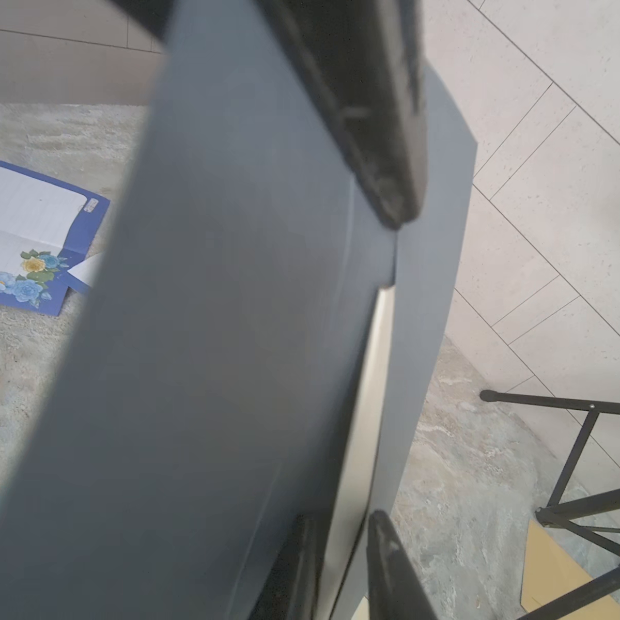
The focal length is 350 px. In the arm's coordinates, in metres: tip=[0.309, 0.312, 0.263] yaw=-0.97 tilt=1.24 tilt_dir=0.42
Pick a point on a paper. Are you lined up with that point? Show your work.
Paper: pixel (1, 227)
Where the gripper would land if lowered straight down: (187, 611)
Error right in the image ≈ -0.255 m
Error up in the image ≈ 0.266 m
Image right, in the arm's axes = (cos(yaw), sin(yaw)) = (cos(-0.97), sin(-0.97)) = (0.565, -0.825)
Image up, in the arm's axes = (-sin(yaw), cos(yaw)) = (0.825, 0.565)
Move = error right × image right + error up × image up = -0.255 × (0.565, -0.825) + 0.266 × (0.825, 0.565) = (0.075, 0.361) m
Goal = tip + move = (0.309, 0.312) + (0.075, 0.361) = (0.384, 0.673) m
Distance to move = √(0.075² + 0.361²) = 0.369 m
Lined up (within 0.02 m)? 0.369 ≥ 0.02, so no
